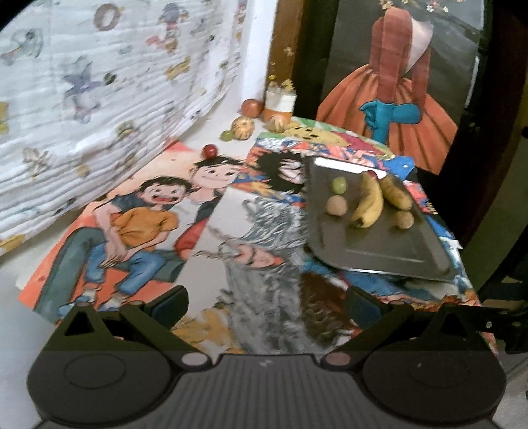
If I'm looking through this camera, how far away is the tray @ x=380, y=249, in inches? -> 10.9
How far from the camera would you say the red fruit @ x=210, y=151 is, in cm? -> 39.9
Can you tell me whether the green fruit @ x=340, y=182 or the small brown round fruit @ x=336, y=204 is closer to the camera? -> small brown round fruit
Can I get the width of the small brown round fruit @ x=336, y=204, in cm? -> 2.9
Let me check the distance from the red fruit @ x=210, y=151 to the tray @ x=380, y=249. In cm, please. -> 30.9
